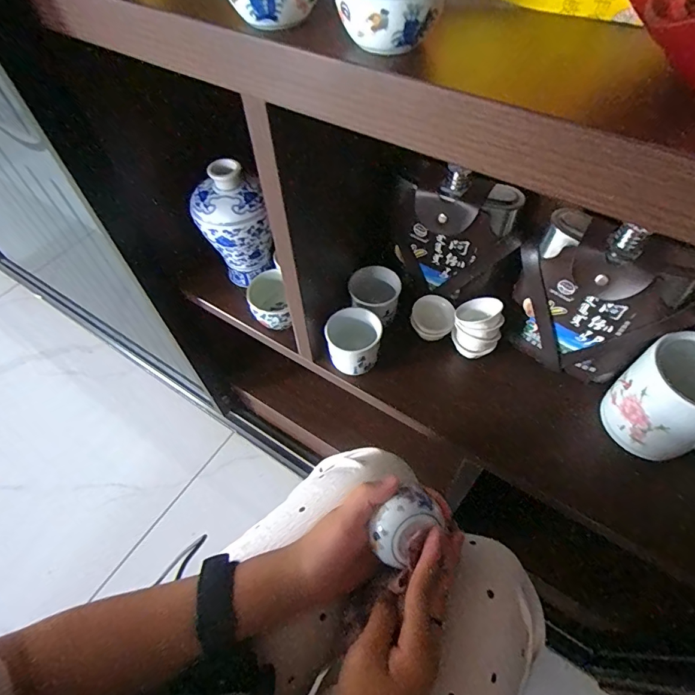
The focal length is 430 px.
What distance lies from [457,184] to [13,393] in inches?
44.05

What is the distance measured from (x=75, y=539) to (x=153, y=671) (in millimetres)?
668

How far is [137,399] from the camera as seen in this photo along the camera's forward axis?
101.9 centimetres

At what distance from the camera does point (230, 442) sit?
92.9cm

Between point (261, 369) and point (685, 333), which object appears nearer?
point (685, 333)

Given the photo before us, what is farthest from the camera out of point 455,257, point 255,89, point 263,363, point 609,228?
point 263,363

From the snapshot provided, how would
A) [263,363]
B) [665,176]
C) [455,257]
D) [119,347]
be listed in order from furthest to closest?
[119,347] > [263,363] > [455,257] > [665,176]

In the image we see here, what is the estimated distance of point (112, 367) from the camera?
1.053 metres

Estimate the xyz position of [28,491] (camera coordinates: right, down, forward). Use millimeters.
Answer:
(-665, 300, 910)

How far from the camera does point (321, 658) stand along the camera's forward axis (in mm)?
361

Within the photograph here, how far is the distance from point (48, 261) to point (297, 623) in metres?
1.325

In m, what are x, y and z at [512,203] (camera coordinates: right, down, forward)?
(0.173, -0.151, 0.444)

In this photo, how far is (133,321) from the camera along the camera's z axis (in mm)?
1292

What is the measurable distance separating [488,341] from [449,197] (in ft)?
0.574

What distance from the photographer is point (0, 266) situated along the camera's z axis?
122.9 cm

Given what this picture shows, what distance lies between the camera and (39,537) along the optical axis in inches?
33.43

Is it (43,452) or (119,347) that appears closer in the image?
(43,452)

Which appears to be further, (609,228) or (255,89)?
(609,228)

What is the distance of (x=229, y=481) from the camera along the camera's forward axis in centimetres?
89.5

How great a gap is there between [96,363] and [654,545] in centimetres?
114.7

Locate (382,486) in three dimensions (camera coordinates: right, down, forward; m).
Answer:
(0.026, 0.105, 0.326)

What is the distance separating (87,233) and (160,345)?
1.321ft

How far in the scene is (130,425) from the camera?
3.247 feet
